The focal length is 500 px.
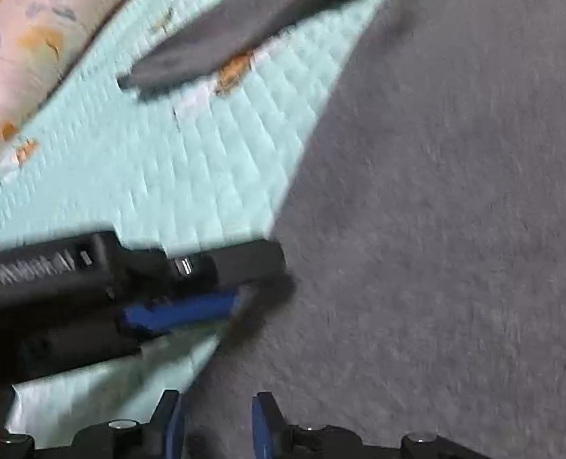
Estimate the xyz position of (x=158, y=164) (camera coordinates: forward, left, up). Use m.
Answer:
(0.365, 0.091, 0.049)

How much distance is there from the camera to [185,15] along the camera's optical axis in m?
0.610

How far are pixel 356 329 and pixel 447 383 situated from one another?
3.7cm

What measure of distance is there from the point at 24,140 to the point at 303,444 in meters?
0.845

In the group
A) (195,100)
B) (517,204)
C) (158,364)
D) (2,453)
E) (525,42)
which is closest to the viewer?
(2,453)

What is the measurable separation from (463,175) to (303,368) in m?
0.083

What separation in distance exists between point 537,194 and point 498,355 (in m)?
0.049

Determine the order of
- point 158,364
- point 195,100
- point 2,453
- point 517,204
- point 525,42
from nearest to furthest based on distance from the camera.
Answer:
point 2,453 < point 517,204 < point 525,42 < point 158,364 < point 195,100

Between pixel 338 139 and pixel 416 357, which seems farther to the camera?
pixel 338 139

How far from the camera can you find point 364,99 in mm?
211

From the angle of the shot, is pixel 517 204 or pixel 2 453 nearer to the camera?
pixel 2 453

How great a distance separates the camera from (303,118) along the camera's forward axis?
26.7 centimetres

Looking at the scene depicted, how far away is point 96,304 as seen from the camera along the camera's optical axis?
13.4 centimetres

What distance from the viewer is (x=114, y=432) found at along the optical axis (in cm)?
8.8

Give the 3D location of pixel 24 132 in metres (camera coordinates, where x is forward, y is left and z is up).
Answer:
(0.806, 0.455, 0.184)

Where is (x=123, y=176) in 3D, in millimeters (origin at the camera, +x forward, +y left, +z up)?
(405, 132, 46)

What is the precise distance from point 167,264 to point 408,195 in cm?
8.5

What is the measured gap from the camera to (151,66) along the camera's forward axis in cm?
50.4

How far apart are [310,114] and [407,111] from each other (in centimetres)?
7.9

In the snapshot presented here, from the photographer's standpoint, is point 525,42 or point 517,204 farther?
point 525,42

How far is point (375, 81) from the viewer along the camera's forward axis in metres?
0.215

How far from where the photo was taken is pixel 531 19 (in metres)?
0.176

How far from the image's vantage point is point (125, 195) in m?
0.375
